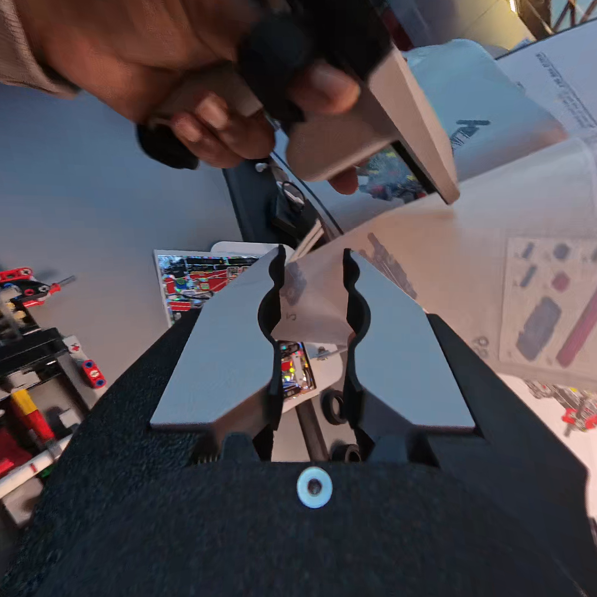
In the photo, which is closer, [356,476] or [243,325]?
[356,476]

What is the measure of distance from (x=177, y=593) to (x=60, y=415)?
9.47 inches

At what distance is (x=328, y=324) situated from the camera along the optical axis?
159mm

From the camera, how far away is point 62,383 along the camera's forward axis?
0.24m

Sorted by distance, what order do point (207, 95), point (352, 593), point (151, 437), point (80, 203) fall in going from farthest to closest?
point (80, 203), point (207, 95), point (151, 437), point (352, 593)

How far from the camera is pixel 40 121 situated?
11.97 inches

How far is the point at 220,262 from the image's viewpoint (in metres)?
0.38

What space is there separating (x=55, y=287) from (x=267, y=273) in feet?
0.72

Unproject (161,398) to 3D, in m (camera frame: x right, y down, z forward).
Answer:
(-0.031, 0.022, 0.072)

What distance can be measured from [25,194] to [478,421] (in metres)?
0.37

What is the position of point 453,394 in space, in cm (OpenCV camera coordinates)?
(3.6, 2.2, 6.9)

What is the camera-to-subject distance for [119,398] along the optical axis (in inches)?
2.83

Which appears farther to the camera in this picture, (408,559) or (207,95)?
(207,95)

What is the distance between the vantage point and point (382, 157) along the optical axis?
261 millimetres

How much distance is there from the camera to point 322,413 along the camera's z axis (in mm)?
401

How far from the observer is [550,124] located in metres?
0.21

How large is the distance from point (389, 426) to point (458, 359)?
0.03 m

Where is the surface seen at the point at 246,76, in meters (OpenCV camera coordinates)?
(-0.020, -0.087, 0.112)

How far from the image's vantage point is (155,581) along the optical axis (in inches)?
1.74

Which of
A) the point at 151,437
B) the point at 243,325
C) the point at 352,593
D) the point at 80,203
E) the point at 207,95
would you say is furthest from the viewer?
the point at 80,203

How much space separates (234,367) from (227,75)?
13.4cm

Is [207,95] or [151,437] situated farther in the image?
[207,95]

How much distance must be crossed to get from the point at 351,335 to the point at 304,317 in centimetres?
2.8
